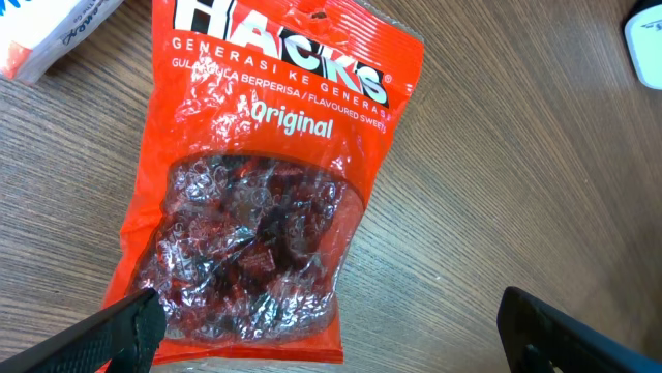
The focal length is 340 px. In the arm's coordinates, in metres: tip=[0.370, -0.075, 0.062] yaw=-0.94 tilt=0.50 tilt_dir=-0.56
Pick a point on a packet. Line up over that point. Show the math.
Packet: at (44, 25)
Going straight down, the gripper lands at: (285, 253)
Offset right in the image ~ -0.061 m
Offset up in the image ~ 0.074 m
Image right, in the arm's axes = (cos(yaw), sin(yaw)) = (cos(-0.94), sin(-0.94)) = (0.590, -0.808)
Image up, in the arm's axes = (-sin(yaw), cos(yaw)) = (0.808, 0.590)
Move = offset right * image right + offset up * image up = -0.061 * (0.590, -0.808) + 0.074 * (0.808, 0.590) = (0.024, 0.093) m
New position = tip + move = (0.370, -0.075) + (0.024, 0.093) = (0.394, 0.018) m
Distance to move = sqrt(0.024**2 + 0.093**2) = 0.096 m
Lined up to begin with (within 0.02 m)? 0.096 >= 0.02, so no
